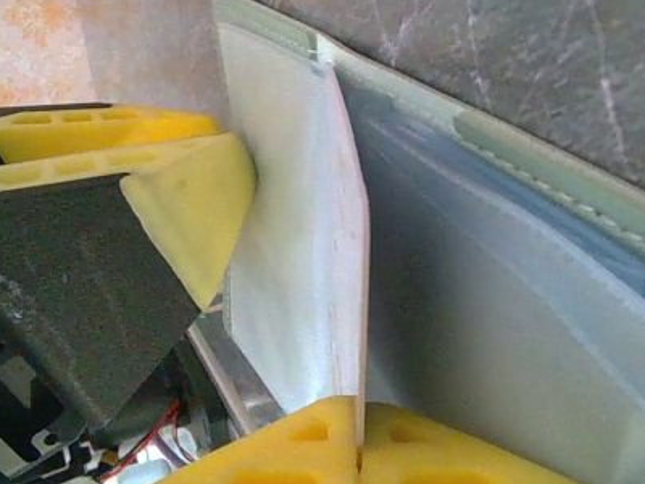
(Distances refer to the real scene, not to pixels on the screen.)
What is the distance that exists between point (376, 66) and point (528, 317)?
46 millimetres

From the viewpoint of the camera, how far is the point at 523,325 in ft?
0.239

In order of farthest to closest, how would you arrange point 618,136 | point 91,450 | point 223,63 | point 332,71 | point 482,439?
point 91,450 > point 223,63 > point 332,71 > point 482,439 > point 618,136

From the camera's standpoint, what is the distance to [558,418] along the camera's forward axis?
7.0 cm

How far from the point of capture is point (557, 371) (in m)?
0.069

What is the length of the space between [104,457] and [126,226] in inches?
11.90

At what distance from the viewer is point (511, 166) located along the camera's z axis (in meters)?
0.073

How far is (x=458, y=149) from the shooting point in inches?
3.22

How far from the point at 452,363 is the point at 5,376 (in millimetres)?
103

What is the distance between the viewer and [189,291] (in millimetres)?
141

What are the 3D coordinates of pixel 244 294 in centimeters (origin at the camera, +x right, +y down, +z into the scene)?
(-2.3, 1.5, 19.1)

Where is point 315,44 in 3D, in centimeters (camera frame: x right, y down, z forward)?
(-0.1, -3.6, 11.4)

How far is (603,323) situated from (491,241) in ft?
0.060

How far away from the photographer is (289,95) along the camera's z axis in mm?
127

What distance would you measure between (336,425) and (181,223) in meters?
0.067

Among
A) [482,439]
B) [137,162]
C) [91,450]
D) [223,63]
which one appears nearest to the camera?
[482,439]

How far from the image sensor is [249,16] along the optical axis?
143mm

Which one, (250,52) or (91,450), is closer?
(250,52)

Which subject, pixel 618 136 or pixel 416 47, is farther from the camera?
pixel 416 47

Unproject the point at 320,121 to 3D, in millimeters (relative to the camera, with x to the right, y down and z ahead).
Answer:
(0, -22, 115)

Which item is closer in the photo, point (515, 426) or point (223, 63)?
point (515, 426)

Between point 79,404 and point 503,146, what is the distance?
110mm

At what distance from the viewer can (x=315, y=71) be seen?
114 millimetres
